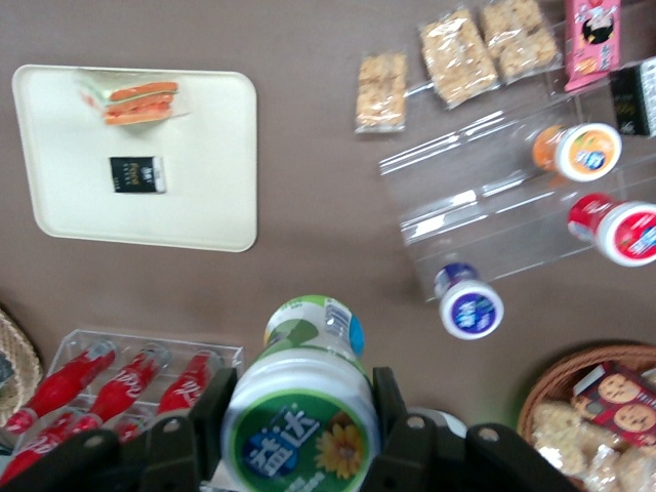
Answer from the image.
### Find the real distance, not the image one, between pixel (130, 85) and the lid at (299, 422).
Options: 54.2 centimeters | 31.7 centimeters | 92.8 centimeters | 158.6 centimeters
54.2 centimeters

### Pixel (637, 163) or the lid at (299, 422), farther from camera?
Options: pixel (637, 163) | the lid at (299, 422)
pixel (637, 163)

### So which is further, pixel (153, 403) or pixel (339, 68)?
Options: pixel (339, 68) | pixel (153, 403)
pixel (153, 403)

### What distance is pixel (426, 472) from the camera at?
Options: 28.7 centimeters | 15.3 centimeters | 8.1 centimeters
8.1 centimeters

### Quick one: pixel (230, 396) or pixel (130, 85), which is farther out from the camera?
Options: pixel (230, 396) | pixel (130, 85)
pixel (130, 85)

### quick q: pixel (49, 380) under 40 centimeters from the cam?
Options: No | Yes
No

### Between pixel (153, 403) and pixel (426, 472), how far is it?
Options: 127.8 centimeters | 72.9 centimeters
72.9 centimeters

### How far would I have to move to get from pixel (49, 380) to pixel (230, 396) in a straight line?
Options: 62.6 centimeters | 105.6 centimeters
62.6 centimeters

